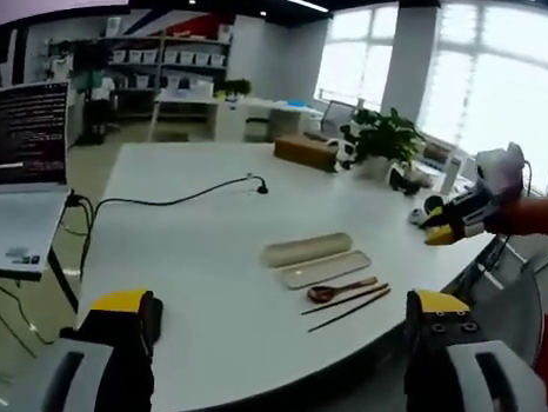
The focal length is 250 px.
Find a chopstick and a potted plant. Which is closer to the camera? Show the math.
Chopstick: pixel (386, 292), depth ≈ 49.8 cm
Potted plant: pixel (383, 139), depth ≈ 116.1 cm
Compare the depths: 49.8 < 116.1
Closer: chopstick
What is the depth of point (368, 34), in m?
3.502
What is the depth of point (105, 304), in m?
0.074
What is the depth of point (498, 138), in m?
1.895
